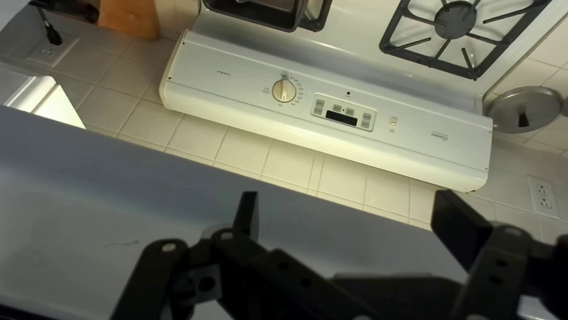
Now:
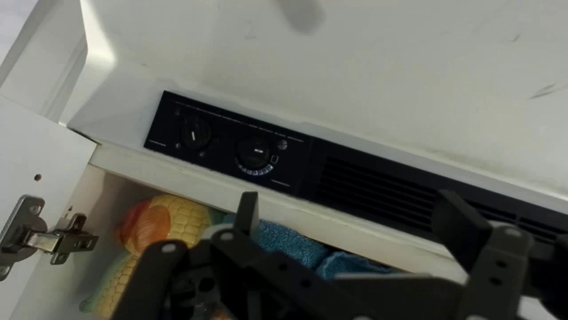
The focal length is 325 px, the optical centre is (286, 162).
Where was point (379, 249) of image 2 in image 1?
out of view
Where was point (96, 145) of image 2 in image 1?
out of view
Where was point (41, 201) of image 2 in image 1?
out of view
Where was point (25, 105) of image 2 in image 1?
out of view
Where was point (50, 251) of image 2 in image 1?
out of view
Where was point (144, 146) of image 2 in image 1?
out of view
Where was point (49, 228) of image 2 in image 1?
out of view
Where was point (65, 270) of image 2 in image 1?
out of view
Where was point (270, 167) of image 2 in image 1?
out of view
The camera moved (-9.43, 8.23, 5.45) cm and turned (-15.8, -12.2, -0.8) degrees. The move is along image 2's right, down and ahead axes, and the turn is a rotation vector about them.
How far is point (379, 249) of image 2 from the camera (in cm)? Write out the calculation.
In image 1: out of view, so can't triangulate
Depth ≈ 27.4 cm
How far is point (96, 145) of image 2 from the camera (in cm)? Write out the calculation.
In image 1: out of view, so can't triangulate
Depth ≈ 29.9 cm
